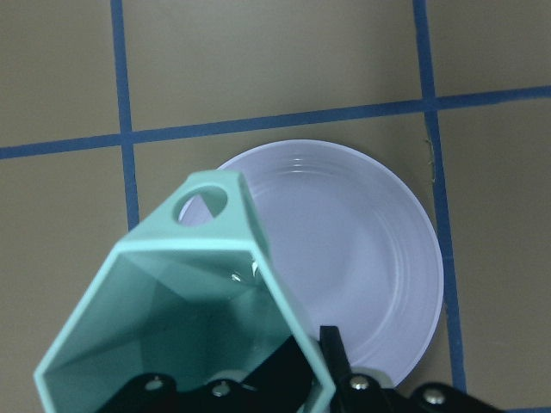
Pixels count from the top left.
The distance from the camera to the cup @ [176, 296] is 18.8 centimetres.
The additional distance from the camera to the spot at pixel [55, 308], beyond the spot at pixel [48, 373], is 20.1 centimetres.
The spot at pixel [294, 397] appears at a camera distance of 10.9 centimetres.
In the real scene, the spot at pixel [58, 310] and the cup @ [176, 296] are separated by 19.5 centimetres, point to point.
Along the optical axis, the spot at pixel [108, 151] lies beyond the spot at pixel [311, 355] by 19.4 centimetres.
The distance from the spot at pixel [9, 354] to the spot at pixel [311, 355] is 31.6 centimetres.
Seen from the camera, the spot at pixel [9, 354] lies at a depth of 32.9 centimetres.
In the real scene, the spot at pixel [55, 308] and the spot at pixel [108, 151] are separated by 13.6 centimetres, point to point.
